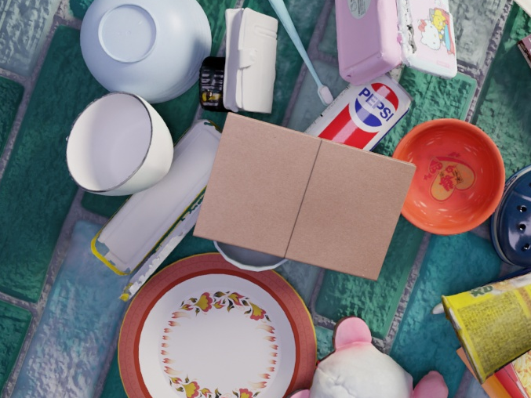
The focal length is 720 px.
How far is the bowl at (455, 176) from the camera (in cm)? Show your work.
Edge pixels: (449, 118), (449, 235)
True size: about 13.3 cm
Size in pixels = 235 - 118 = 117 px
Depth = focal length * true size / size in pixels = 720 * 13.3 / 117 = 81.8 cm
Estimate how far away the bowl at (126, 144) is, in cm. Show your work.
Edge pixels: (66, 145), (173, 145)
True size: about 11.9 cm
Size in pixels = 173 - 66 = 107 px
Depth = focal length * true size / size in pixels = 720 * 11.9 / 107 = 80.1 cm
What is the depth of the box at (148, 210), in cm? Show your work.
Edge pixels: (220, 131), (103, 263)
True size: about 19.8 cm
Size in pixels = sqrt((220 - 103)^2 + (263 - 131)^2) = 176 px
Depth = focal length * true size / size in pixels = 720 * 19.8 / 176 = 81.0 cm
